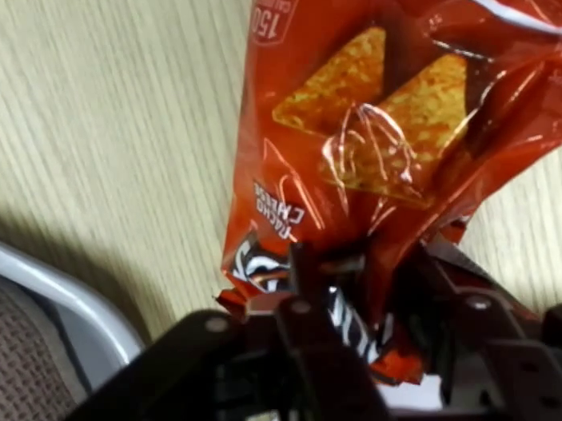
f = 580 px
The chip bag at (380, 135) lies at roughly 0.14 m from the camera.
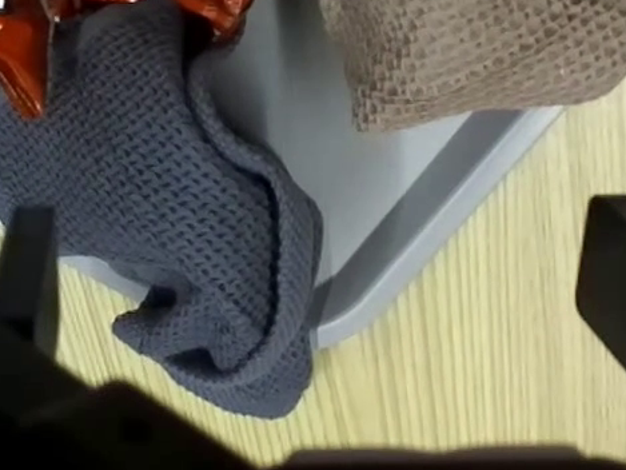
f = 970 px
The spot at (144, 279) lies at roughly 0.37 m from the camera.
